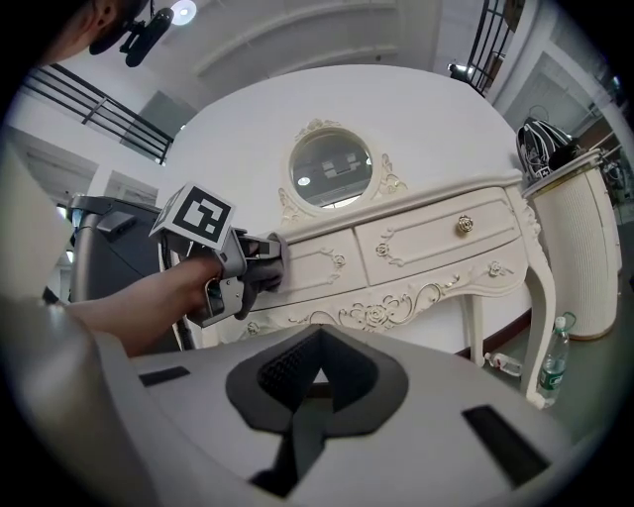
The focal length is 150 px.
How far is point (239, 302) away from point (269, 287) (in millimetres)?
66

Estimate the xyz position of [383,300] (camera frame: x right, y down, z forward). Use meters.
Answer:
(0.112, 0.086, 0.246)

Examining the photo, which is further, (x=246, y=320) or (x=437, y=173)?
(x=437, y=173)

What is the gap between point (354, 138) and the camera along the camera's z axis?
74.0cm

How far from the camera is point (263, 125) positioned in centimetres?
92.1

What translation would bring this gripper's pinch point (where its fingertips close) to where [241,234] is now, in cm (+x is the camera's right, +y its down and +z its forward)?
(-9.6, -7.6, 7.4)

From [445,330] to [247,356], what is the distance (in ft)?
2.235

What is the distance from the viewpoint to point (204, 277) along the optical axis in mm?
154

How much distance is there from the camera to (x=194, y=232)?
0.124 meters

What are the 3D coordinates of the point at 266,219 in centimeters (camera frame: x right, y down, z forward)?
(-29.3, -17.8, 78.6)

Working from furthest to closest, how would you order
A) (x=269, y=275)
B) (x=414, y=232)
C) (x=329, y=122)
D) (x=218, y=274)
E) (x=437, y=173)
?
(x=329, y=122), (x=437, y=173), (x=414, y=232), (x=269, y=275), (x=218, y=274)

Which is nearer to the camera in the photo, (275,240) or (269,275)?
(269,275)

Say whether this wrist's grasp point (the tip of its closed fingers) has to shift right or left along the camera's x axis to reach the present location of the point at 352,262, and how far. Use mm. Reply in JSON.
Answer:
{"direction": "right", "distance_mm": 67}

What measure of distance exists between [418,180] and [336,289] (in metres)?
0.703

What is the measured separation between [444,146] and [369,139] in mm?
443

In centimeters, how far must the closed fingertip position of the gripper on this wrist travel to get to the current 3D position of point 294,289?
18.8

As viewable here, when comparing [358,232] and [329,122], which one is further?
[329,122]

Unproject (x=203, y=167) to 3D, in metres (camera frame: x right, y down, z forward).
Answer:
(-1.071, -0.771, 1.062)

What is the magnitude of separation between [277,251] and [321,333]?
17.5 centimetres

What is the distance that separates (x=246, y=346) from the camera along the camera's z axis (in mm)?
72

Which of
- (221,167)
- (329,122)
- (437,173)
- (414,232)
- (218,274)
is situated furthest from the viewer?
(221,167)

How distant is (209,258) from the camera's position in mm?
156

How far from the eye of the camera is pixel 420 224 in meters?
0.247

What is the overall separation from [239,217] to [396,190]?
884 millimetres

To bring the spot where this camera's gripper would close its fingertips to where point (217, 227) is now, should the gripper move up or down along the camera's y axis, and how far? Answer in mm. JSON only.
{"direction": "up", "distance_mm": 80}

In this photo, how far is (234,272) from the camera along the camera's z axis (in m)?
0.162

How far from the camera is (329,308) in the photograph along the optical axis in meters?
0.268
